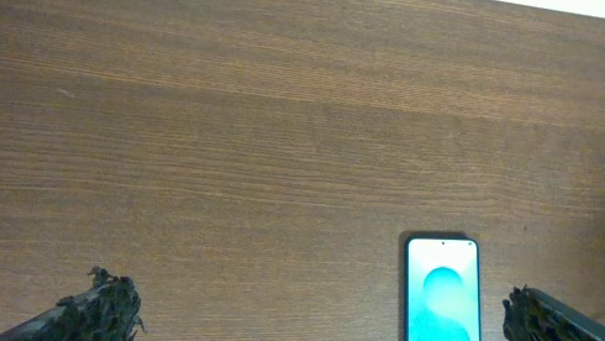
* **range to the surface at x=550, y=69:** 17.9in.
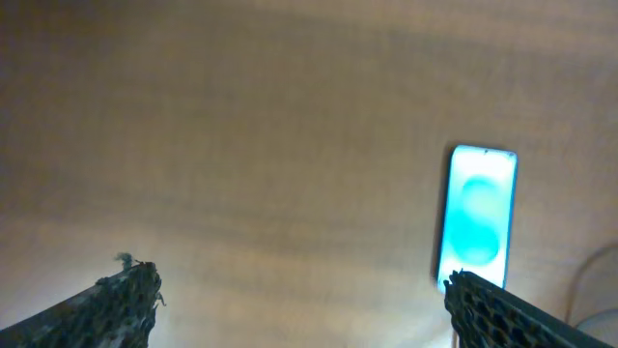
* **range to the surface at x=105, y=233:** 13.4in.
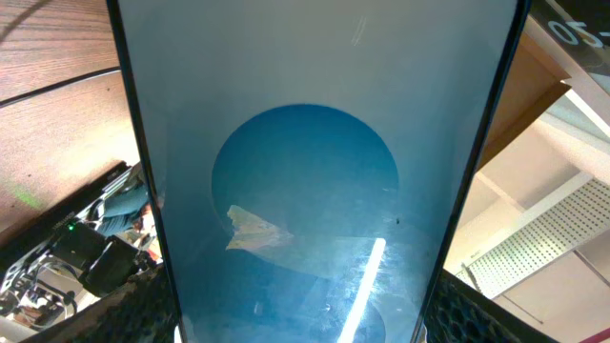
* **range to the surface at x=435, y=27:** 2.4in.
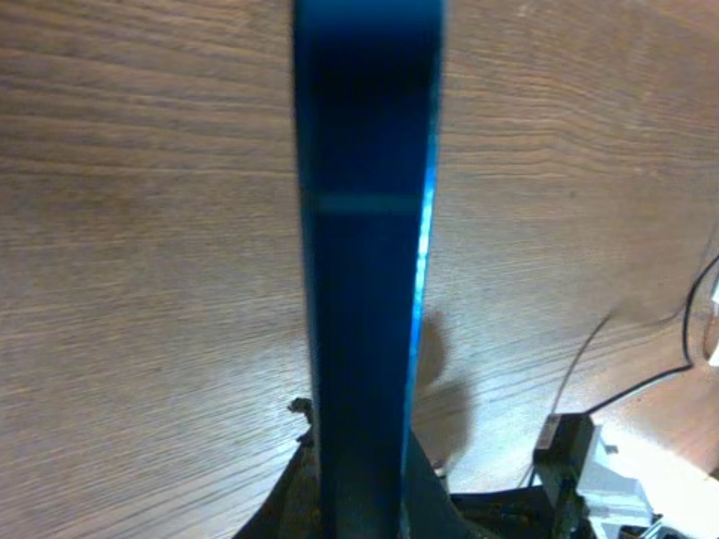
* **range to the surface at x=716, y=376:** 26.3in.
